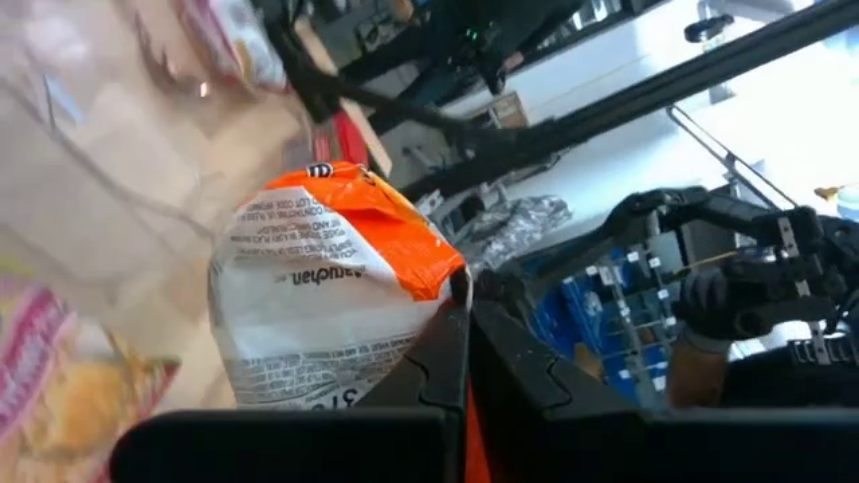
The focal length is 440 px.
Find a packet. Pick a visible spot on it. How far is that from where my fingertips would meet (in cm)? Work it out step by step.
Where the fingertips would meet: pixel (472, 321), depth ≈ 11.0 cm
Packet: pixel (332, 269), depth ≈ 10.9 cm
Forward = object depth - fingertip depth = 10.9 - 11.0 = -0.1 cm
Right of the fingertips ≈ -3.5 cm
Down from the fingertips ≈ -1.3 cm
Distance = √(forward² + right² + down²) = √((-0.1)² + (-3.5)² + (-1.3)²) = 3.7 cm
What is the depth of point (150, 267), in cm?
30.6
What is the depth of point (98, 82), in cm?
32.0
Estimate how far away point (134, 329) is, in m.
0.28
